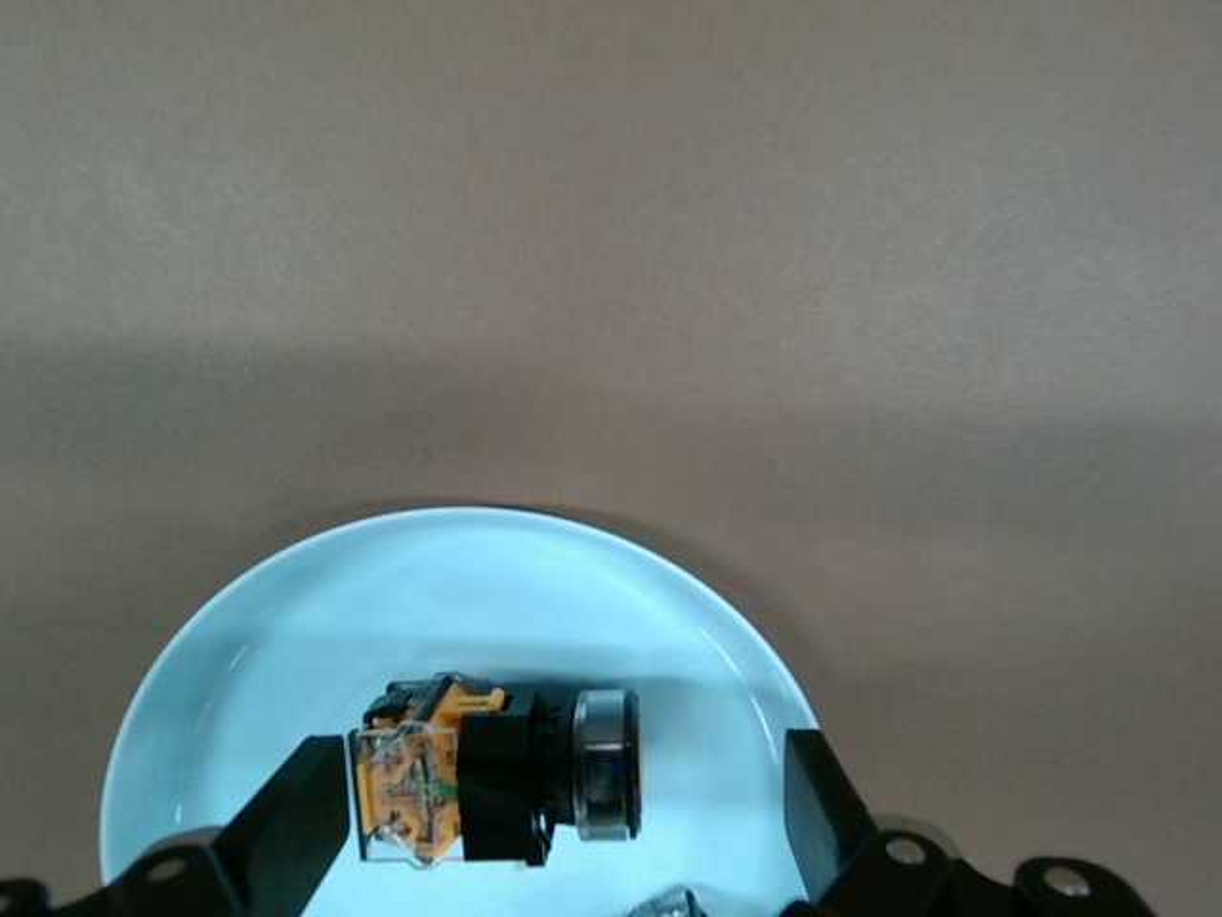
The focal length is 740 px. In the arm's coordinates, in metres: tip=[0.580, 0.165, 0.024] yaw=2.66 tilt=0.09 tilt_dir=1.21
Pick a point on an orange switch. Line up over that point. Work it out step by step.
Orange switch: pixel (499, 776)
Spot straight below the gripper: (573, 719)
Offset right in the picture ≈ -0.017 m
Offset up in the picture ≈ -0.009 m
Picture right, in the arm's axes = (cos(yaw), sin(yaw)) = (cos(2.66), sin(2.66)) = (-0.886, 0.463)
Picture up, in the arm's axes = (-sin(yaw), cos(yaw)) = (-0.463, -0.886)
Move = offset right × picture right + offset up × picture up = -0.017 × (-0.886, 0.463) + (-0.009) × (-0.463, -0.886) = (0.019, 0.000) m
Target = tip + move = (0.580, 0.165) + (0.019, 0.000) = (0.599, 0.165) m
Length of the move = √(0.019² + 0.000²) = 0.019 m
Lined up to begin with (within 0.02 m)? 0.019 < 0.02, so yes
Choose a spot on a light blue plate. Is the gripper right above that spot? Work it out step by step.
Light blue plate: pixel (285, 633)
Spot straight below the gripper: (573, 719)
Offset right in the picture ≈ -0.076 m
Offset up in the picture ≈ 0.014 m
Picture right, in the arm's axes = (cos(yaw), sin(yaw)) = (cos(2.66), sin(2.66)) = (-0.886, 0.463)
Picture up, in the arm's axes = (-sin(yaw), cos(yaw)) = (-0.463, -0.886)
Move = offset right × picture right + offset up × picture up = -0.076 × (-0.886, 0.463) + 0.014 × (-0.463, -0.886) = (0.061, -0.048) m
Target = tip + move = (0.580, 0.165) + (0.061, -0.048) = (0.641, 0.117) m
Length of the move = √(0.061² + (-0.048)²) = 0.078 m
Lined up (within 0.02 m)? 0.078 ≥ 0.02, so no
